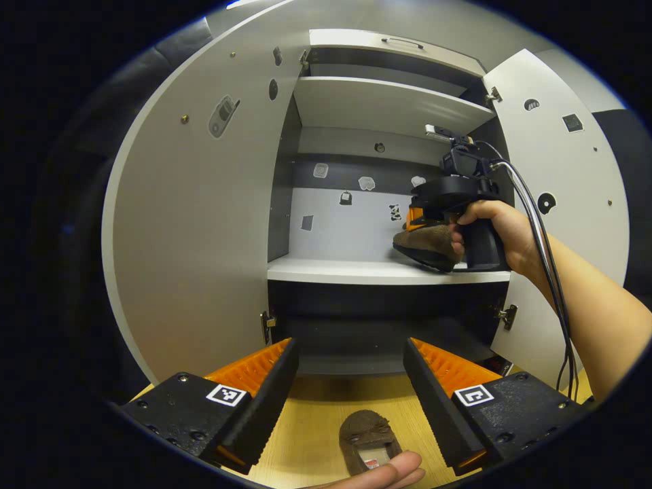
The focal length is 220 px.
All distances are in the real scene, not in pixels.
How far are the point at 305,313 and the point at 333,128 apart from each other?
2.064 feet

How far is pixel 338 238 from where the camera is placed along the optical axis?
618 mm

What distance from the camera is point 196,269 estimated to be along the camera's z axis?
0.463 ft

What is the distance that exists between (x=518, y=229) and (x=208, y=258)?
31.6cm

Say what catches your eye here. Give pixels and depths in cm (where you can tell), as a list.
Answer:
- wooden floor (311,421)
- shoe (426,246): 35.9 cm

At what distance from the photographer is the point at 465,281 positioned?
12.50 inches

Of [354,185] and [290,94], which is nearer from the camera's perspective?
[290,94]

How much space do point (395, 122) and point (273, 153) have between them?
1.415ft

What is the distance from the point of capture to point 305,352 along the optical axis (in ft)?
1.234

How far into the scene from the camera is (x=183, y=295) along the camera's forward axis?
122mm

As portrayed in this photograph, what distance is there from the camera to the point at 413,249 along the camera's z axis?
1.296 feet

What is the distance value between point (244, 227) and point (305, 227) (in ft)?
1.266

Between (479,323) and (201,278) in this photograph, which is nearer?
(201,278)

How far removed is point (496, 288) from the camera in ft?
1.205

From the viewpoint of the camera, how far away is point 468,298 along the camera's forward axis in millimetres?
477

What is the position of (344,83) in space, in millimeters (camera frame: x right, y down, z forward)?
(26, -409, 355)

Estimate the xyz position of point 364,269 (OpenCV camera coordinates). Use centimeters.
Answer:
(7.0, 5.4, 39.4)

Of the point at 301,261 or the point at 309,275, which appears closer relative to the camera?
the point at 309,275
